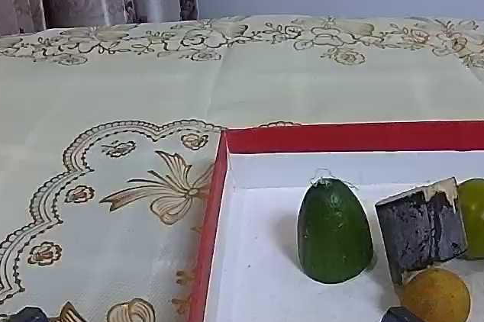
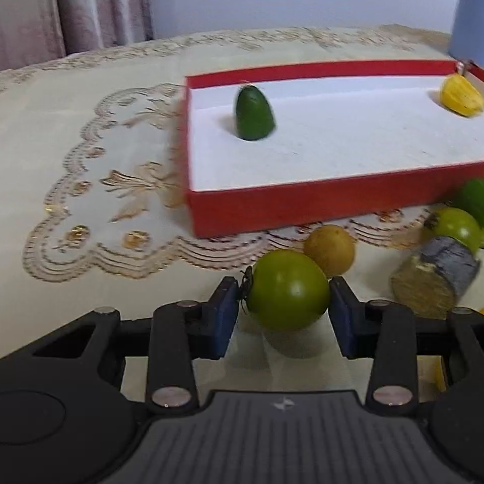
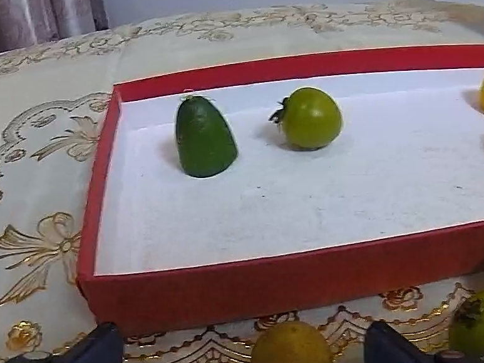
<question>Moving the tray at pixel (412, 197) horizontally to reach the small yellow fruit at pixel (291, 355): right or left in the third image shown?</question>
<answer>left</answer>
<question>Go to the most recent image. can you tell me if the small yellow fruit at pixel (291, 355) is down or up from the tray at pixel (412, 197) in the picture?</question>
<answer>down</answer>
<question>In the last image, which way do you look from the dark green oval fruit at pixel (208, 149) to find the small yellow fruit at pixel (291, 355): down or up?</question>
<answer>down</answer>
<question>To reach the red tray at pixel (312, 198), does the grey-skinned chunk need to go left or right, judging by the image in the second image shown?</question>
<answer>left</answer>
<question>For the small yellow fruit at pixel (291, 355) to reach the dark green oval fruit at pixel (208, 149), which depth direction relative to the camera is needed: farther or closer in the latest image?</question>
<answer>farther</answer>
